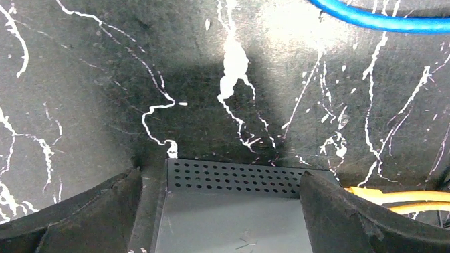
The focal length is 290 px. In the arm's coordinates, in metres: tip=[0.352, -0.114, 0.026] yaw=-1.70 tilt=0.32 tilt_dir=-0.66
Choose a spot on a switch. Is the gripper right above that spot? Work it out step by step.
Switch: pixel (227, 230)
Spot straight below the gripper: (219, 173)
Gap right in the picture: about 0.001 m
Gap up in the picture: about -0.026 m
Picture right, in the arm's axes = (cos(yaw), sin(yaw)) = (cos(-1.70), sin(-1.70)) = (-0.129, -0.992)
Picture up, in the arm's axes = (-sin(yaw), cos(yaw)) = (0.992, -0.129)
Move = gap right * picture right + gap up * picture up = 0.001 * (-0.129, -0.992) + (-0.026) * (0.992, -0.129) = (-0.026, 0.002) m
New position = tip + move = (0.352, -0.114) + (-0.026, 0.002) = (0.326, -0.112) m
Length of the move = sqrt((-0.026)^2 + 0.002^2) = 0.026 m
Lined up (within 0.02 m)? 0.026 >= 0.02, so no
